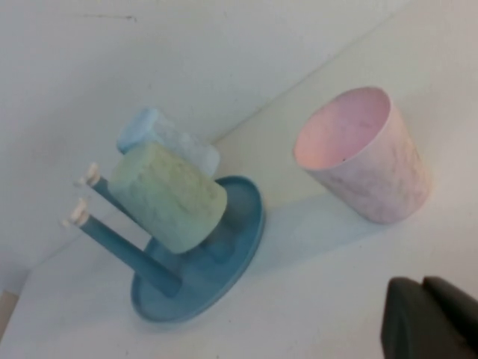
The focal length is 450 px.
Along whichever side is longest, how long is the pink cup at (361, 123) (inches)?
It's 4.2 inches long.
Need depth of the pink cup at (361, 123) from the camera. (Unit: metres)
0.372 metres, roughly.
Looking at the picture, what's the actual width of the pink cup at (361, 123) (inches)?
Roughly 2.7 inches.
